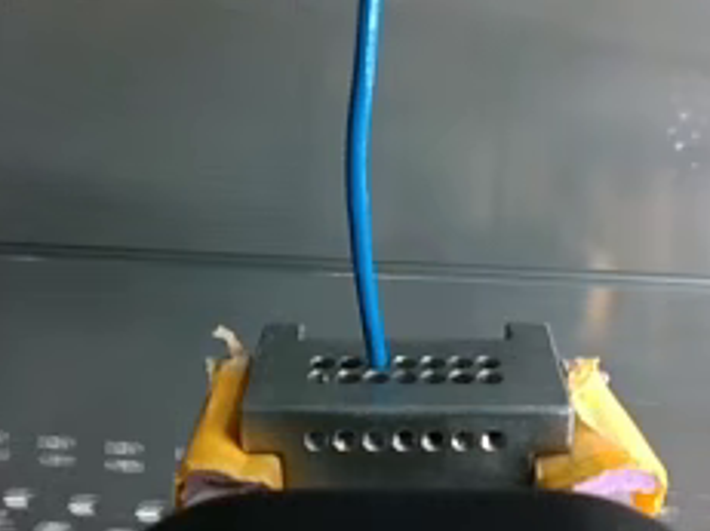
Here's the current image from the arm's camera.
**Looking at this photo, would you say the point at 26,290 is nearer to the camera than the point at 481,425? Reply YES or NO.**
NO

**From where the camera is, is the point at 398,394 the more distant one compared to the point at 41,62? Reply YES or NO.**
NO

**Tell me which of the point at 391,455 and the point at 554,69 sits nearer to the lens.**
The point at 391,455.

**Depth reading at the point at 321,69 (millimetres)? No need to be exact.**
About 228 mm.

